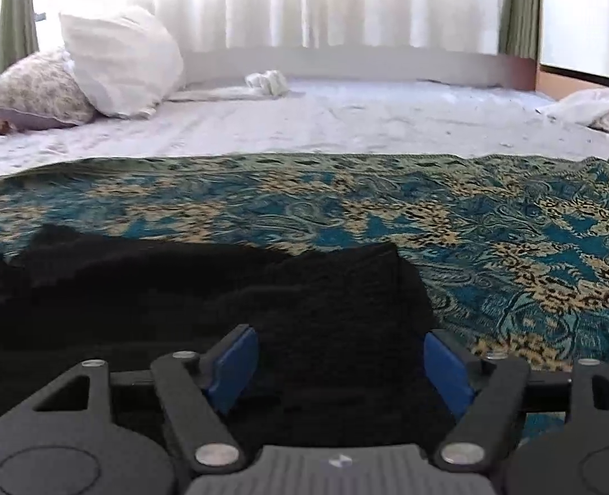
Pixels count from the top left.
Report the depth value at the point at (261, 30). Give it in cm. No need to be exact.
148 centimeters

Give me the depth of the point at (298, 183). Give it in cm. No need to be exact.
50 centimeters

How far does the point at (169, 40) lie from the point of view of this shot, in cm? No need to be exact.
131 centimeters

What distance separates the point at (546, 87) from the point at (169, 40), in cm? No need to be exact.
142 centimeters

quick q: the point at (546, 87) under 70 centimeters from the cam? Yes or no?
no

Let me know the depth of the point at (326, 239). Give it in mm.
366 millimeters

